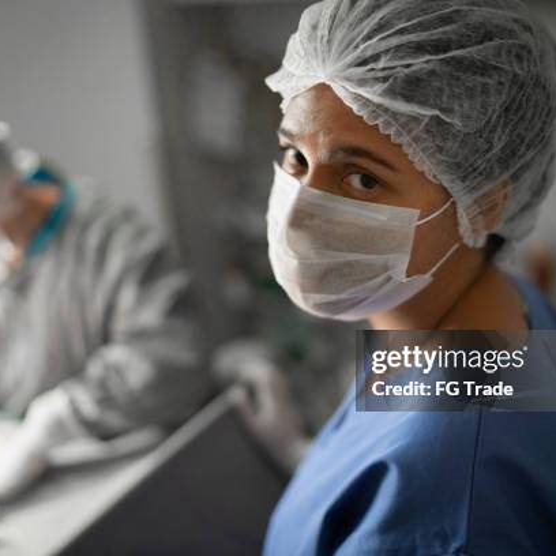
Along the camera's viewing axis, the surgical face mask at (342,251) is 0.56 meters out.
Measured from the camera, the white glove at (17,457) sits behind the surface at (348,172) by 0.26 meters.
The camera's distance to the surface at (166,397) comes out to 0.91 meters.
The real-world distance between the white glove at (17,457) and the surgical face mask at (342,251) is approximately 0.46 meters.
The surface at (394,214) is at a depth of 0.54 meters.
